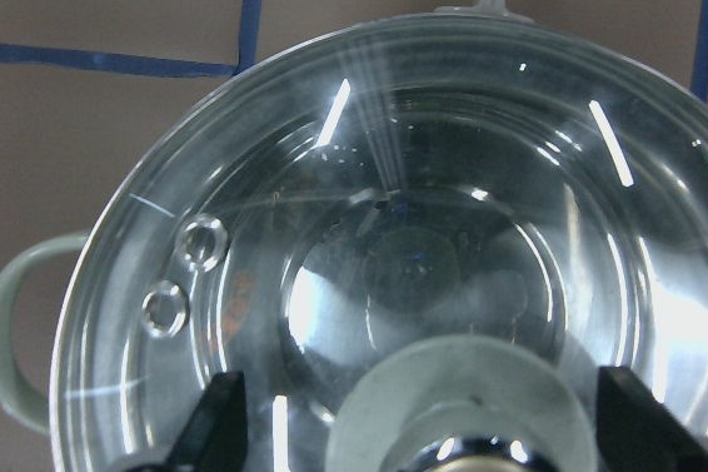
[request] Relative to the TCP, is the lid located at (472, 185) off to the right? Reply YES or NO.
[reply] YES
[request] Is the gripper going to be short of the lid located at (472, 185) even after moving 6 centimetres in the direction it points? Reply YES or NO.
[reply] YES
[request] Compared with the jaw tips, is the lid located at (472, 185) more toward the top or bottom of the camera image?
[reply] top
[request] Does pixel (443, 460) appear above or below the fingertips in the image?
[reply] below
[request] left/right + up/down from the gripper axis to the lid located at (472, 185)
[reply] right by 3.3 centimetres, up by 4.2 centimetres
